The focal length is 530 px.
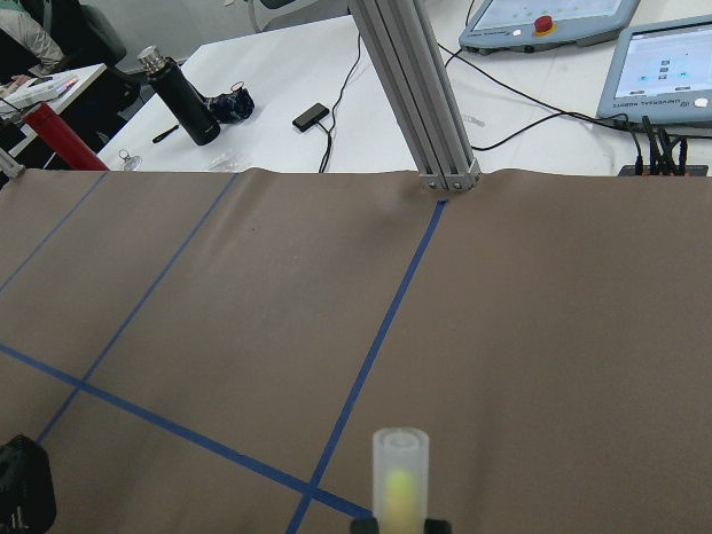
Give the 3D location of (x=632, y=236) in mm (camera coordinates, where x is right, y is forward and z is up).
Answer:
(262, 501, 29)

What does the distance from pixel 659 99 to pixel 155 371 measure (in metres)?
0.746

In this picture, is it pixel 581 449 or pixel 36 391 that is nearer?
pixel 581 449

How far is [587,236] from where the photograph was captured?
0.521 metres

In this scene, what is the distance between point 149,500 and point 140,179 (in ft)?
2.184

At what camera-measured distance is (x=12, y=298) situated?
938 mm

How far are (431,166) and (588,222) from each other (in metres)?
0.187

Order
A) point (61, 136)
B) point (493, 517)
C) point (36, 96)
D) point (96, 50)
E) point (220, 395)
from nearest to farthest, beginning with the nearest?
point (493, 517)
point (220, 395)
point (61, 136)
point (36, 96)
point (96, 50)

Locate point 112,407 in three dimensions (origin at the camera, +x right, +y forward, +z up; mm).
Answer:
(-300, 652, -173)

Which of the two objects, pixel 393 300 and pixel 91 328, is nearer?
pixel 393 300

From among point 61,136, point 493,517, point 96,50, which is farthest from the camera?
point 96,50

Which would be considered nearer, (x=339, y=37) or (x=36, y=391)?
(x=36, y=391)

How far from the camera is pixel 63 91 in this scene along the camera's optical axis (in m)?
2.020

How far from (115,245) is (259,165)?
0.327 metres

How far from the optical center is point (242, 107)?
4.022 feet

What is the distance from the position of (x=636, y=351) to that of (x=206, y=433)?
1.397 feet

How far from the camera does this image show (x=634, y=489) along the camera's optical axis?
1.229 ft

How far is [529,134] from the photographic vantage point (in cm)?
80.7

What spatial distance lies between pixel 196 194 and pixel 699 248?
727 millimetres

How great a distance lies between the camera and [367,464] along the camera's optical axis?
470 millimetres

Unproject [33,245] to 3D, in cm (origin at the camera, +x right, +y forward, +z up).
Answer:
(-63.3, 103.6, 4.2)

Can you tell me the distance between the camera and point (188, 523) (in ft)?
1.666

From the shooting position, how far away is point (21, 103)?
6.637 feet
